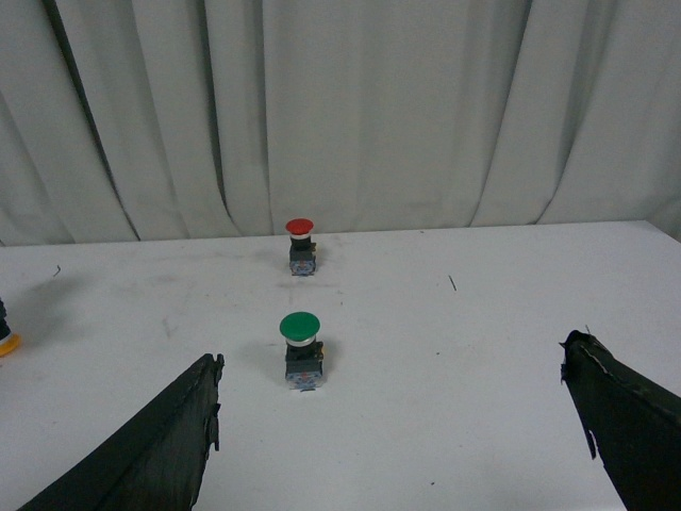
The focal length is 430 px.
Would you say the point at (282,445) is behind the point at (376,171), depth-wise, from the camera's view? No
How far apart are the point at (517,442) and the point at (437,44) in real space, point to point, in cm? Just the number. 49.8
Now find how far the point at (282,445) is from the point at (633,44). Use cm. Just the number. 67.5
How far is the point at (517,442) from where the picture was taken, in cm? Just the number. 39.2
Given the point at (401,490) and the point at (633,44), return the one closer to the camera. point at (401,490)
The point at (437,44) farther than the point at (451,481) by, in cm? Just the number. 21.0
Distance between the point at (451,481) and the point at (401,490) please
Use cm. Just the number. 4.4
